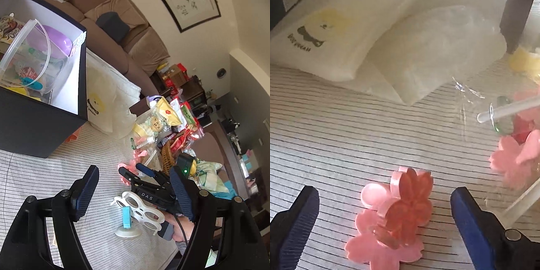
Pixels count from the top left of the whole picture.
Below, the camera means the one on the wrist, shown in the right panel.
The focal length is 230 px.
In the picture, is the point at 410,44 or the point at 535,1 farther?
the point at 535,1

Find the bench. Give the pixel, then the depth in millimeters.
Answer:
(322, 148), 157 millimeters

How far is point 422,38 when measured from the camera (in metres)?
0.21

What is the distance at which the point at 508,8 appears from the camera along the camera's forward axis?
20.4 centimetres

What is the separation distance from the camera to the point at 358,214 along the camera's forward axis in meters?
0.13

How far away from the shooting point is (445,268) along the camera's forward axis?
0.384 feet

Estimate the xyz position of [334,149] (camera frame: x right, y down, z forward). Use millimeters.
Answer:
(-50, 11, 157)

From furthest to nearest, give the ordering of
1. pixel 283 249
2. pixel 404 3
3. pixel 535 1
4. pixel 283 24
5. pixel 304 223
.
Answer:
pixel 535 1, pixel 283 24, pixel 404 3, pixel 304 223, pixel 283 249

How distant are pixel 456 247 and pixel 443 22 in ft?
0.70

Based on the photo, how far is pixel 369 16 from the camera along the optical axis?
8.16 inches

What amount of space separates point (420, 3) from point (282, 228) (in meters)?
0.26

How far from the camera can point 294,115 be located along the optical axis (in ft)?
0.56

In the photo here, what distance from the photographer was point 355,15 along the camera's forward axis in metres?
0.21

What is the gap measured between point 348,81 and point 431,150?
8.7 cm

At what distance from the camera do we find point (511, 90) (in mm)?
200

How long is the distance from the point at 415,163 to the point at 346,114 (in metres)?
0.07

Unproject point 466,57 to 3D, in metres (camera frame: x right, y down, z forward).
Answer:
(0.056, -0.069, 0.192)

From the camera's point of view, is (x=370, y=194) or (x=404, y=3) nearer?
(x=370, y=194)

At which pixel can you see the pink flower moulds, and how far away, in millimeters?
[394, 221], 105 millimeters
